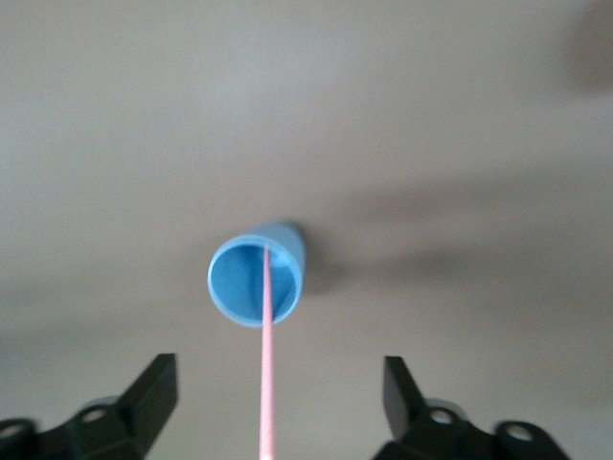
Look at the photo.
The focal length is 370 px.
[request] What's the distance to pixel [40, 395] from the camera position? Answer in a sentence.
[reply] Measured from the camera, pixel [40, 395] is 50.1 cm away.
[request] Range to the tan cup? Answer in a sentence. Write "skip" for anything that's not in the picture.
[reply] skip
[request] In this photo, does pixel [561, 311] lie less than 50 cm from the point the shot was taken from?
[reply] yep
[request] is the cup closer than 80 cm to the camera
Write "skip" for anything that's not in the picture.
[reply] yep
